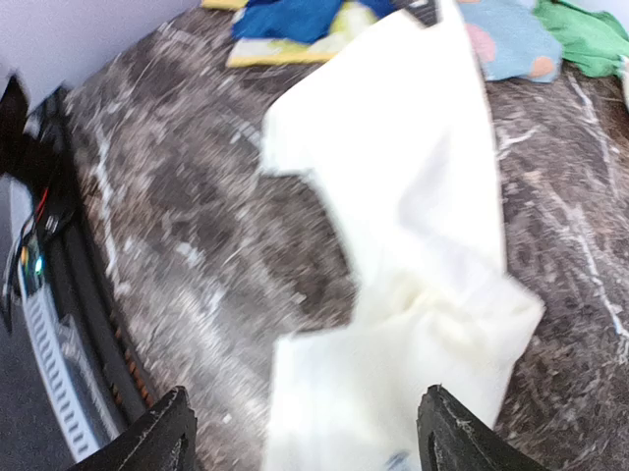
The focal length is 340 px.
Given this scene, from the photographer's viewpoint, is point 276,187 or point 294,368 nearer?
point 294,368

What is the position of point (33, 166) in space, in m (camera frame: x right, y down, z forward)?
(-0.309, -0.080, 0.291)

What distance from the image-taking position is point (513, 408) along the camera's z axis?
186mm

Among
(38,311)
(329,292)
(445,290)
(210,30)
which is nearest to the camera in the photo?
(445,290)

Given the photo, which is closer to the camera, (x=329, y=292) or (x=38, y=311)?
(x=329, y=292)

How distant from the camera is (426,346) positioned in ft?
0.644

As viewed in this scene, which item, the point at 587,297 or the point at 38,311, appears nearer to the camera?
the point at 587,297

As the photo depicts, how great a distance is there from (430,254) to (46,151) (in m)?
0.415

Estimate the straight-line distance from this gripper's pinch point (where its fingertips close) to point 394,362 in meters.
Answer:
0.127

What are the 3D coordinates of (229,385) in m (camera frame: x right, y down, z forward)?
(-0.055, 0.109, 0.226)

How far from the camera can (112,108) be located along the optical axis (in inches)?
14.33

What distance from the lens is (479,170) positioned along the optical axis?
0.227 metres

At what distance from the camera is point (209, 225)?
0.903ft

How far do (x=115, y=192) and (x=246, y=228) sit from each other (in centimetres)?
15.9

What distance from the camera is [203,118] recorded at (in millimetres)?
323

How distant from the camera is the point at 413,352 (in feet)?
0.653

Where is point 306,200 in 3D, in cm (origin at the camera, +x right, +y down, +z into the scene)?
(0.1, -2.8, 26.9)

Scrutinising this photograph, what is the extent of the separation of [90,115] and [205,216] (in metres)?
0.266

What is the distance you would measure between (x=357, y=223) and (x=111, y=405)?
0.253 meters

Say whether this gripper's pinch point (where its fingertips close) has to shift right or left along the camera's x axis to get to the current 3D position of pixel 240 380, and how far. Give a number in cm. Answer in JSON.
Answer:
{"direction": "left", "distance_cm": 4.8}

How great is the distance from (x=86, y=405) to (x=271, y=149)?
28.7 centimetres

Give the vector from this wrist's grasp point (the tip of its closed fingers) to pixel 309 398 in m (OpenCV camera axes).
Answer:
(0.002, 0.060, 0.120)

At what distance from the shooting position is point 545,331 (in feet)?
0.656

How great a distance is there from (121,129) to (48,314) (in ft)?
0.737

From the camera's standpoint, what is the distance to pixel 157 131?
1.078 feet

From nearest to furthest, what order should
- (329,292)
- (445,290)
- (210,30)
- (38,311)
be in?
(445,290) < (329,292) < (38,311) < (210,30)

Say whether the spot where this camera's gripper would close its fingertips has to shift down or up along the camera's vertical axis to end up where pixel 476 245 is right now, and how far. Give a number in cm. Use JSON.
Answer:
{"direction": "up", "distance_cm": 4.5}
